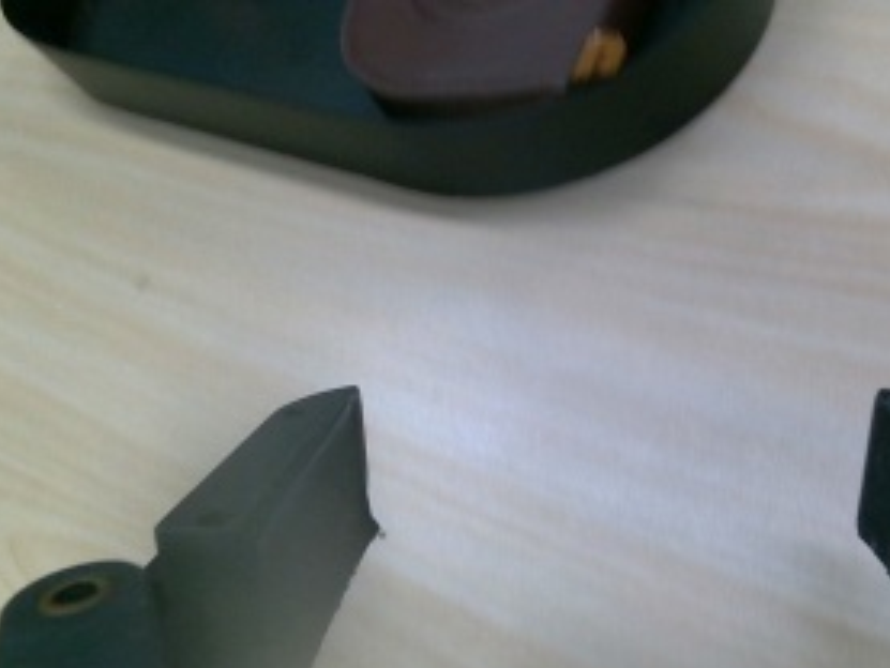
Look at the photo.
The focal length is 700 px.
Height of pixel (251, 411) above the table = 0 cm
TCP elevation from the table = 4 cm
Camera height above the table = 15 cm
